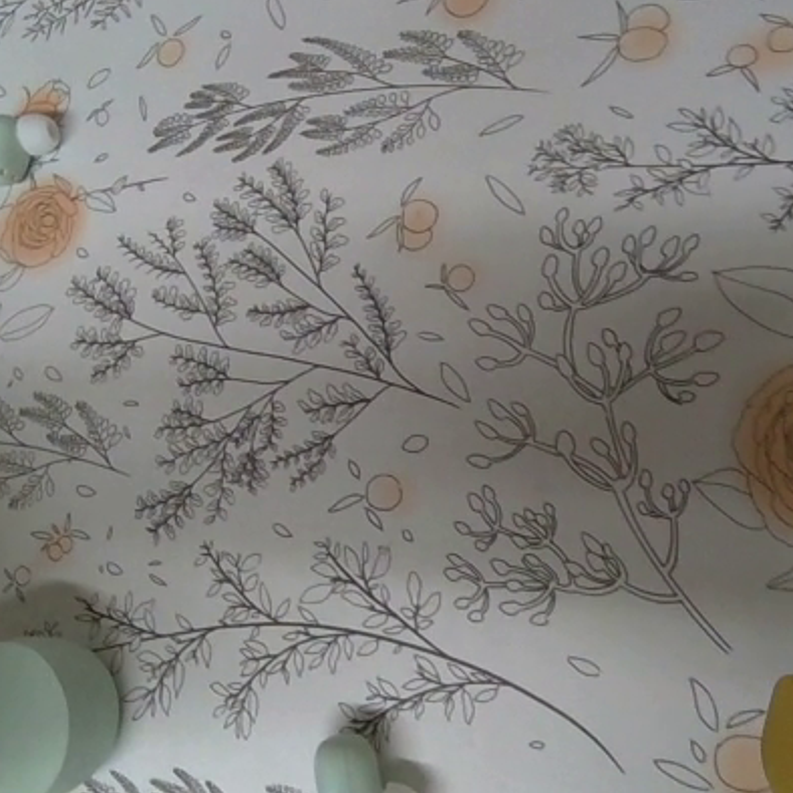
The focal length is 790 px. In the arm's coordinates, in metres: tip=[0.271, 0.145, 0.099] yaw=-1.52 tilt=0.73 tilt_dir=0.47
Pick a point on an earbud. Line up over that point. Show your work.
Earbud: pixel (367, 779)
Spot straight below the gripper: (507, 658)
Gap right in the picture ~ -0.029 m
Gap up in the picture ~ -0.025 m
Picture right, in the arm's axes = (cos(yaw), sin(yaw)) = (cos(-1.52), sin(-1.52)) = (0.051, -0.999)
Picture up, in the arm's axes = (-sin(yaw), cos(yaw)) = (0.999, 0.051)
Move = gap right * picture right + gap up * picture up = -0.029 * (0.051, -0.999) + (-0.025) * (0.999, 0.051) = (-0.026, 0.028) m
Target = tip + move = (0.271, 0.145) + (-0.026, 0.028) = (0.245, 0.173) m
Length of the move = sqrt((-0.026)**2 + 0.028**2) = 0.038 m
Lined up to begin with (within 0.02 m)? 0.038 >= 0.02, so no
